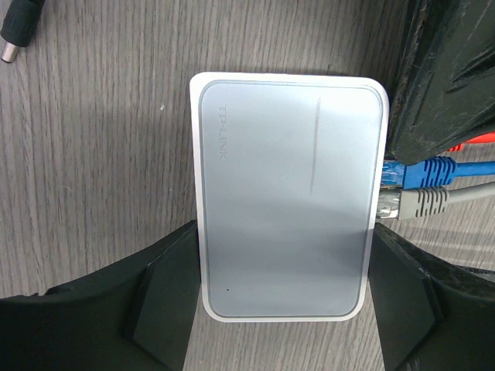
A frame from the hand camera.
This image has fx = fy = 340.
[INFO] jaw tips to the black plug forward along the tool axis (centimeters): 2.9
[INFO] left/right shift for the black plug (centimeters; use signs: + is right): -9.0
